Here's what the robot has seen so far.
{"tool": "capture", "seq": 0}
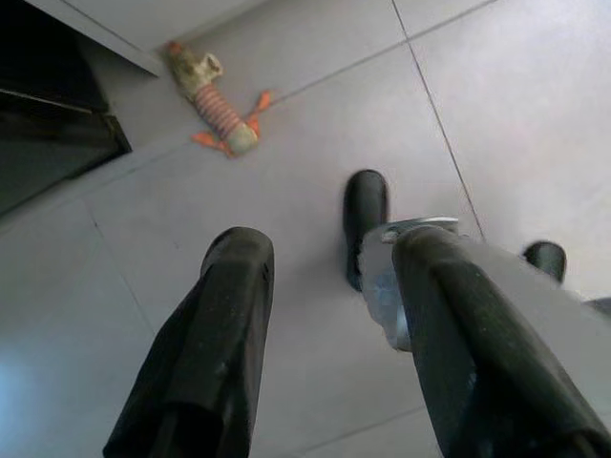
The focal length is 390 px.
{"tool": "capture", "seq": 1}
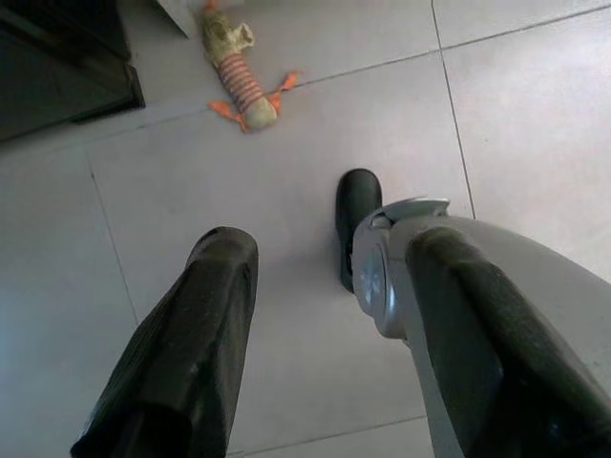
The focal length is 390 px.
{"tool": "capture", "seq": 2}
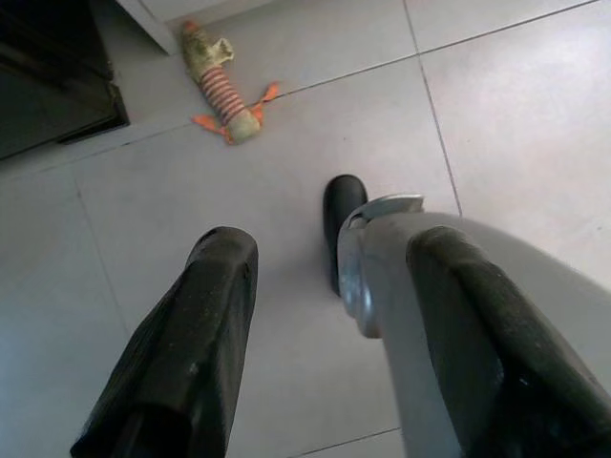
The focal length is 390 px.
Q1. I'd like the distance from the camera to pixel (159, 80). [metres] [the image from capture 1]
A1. 0.592 meters.

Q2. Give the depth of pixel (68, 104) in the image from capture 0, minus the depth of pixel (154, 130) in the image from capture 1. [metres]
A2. -0.106 meters.

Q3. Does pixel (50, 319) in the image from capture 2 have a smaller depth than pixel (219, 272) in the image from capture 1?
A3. No.

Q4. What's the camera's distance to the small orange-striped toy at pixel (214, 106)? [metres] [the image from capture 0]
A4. 0.568 meters.

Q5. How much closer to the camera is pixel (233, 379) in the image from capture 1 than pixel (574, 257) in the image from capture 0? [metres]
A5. 0.548 meters.

